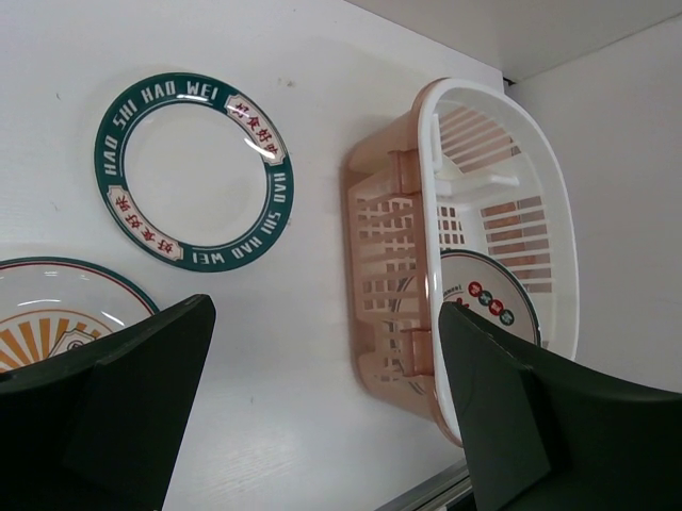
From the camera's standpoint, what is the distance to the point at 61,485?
73mm

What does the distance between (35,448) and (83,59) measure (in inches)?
16.33

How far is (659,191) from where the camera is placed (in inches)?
28.28

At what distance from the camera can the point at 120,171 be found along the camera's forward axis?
0.376m

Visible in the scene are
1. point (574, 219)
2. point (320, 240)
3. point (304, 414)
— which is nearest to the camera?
point (304, 414)

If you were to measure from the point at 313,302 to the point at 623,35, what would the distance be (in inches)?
29.27

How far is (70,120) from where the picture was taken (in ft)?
1.185

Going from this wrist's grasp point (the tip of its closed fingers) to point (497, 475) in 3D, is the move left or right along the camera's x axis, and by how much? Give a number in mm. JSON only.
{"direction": "right", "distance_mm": 42}

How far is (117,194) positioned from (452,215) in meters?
0.489

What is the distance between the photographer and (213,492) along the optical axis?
1.351 feet

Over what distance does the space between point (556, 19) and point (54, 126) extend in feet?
2.403

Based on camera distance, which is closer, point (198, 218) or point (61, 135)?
point (61, 135)

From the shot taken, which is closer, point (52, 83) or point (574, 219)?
point (52, 83)

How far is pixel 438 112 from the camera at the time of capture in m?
0.514

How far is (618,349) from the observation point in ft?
2.544

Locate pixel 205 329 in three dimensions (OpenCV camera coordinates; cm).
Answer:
(-4.7, 2.4, 14.5)

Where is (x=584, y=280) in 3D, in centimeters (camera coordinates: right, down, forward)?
(47.9, 4.2, 81.8)

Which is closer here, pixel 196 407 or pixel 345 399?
pixel 196 407

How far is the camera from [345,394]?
1.719 ft

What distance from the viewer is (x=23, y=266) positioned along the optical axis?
320mm

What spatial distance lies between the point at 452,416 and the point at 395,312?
118 mm

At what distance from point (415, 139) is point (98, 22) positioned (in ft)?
1.032

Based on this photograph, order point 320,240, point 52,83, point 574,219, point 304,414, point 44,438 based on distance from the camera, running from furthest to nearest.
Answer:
point 574,219 > point 320,240 > point 304,414 > point 52,83 > point 44,438

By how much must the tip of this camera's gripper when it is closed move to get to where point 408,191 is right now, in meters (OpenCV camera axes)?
(0.072, -0.083, 0.261)

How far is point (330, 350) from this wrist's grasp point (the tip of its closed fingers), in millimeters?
378

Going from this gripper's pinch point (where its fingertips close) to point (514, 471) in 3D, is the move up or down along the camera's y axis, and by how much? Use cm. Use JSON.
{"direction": "down", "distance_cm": 2.7}

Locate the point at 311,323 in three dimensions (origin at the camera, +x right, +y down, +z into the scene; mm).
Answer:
(-35, 76, 502)
